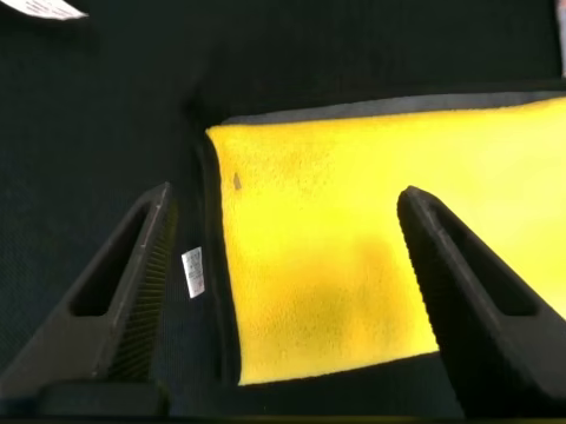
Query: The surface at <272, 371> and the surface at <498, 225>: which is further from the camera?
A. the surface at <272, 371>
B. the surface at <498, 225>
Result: B
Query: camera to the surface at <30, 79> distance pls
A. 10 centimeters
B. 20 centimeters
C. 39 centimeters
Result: B
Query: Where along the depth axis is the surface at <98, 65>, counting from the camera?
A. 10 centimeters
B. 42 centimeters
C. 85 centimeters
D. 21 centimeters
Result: D
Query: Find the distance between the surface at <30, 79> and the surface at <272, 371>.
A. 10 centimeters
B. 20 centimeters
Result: B
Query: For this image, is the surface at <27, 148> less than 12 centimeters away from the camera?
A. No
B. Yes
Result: A
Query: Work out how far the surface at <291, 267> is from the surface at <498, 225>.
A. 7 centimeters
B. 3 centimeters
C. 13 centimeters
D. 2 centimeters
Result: C
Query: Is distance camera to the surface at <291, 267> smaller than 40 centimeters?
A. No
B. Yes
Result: B
